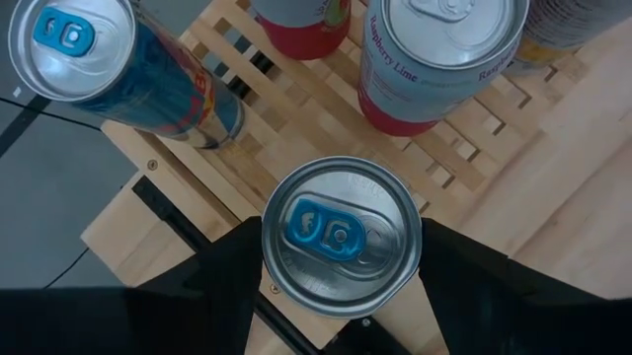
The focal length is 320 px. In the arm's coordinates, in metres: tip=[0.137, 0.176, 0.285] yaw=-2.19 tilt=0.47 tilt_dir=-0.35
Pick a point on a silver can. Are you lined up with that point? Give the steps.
Silver can: pixel (340, 237)
Where the gripper would land: (347, 236)
Error right in the image: about -0.002 m
Error up in the image: about 0.000 m
Image right, in the arm's axes = (cos(yaw), sin(yaw)) = (cos(-2.19), sin(-2.19)) = (-0.580, -0.814)
Image up, in the arm's axes = (-sin(yaw), cos(yaw)) = (0.814, -0.580)
Move = error right * image right + error up * image up = -0.002 * (-0.580, -0.814) + 0.000 * (0.814, -0.580) = (0.001, 0.002) m
New position = tip + move = (0.137, 0.176) + (0.001, 0.002) = (0.138, 0.178) m
Distance to move = sqrt(0.001^2 + 0.002^2) = 0.002 m
Lined up (within 0.02 m)? 0.002 < 0.02, so yes
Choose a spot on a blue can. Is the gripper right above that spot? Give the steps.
Blue can: pixel (118, 68)
Where the gripper would land: (347, 236)
Error right in the image: about -0.086 m
Error up in the image: about 0.064 m
Image right, in the arm's axes = (cos(yaw), sin(yaw)) = (cos(-2.19), sin(-2.19)) = (-0.580, -0.814)
Image up, in the arm's axes = (-sin(yaw), cos(yaw)) = (0.814, -0.580)
Move = error right * image right + error up * image up = -0.086 * (-0.580, -0.814) + 0.064 * (0.814, -0.580) = (0.102, 0.033) m
New position = tip + move = (0.137, 0.176) + (0.102, 0.033) = (0.239, 0.209) m
Distance to move = sqrt(0.102^2 + 0.033^2) = 0.107 m
Lined up (within 0.02 m)? 0.107 >= 0.02, so no
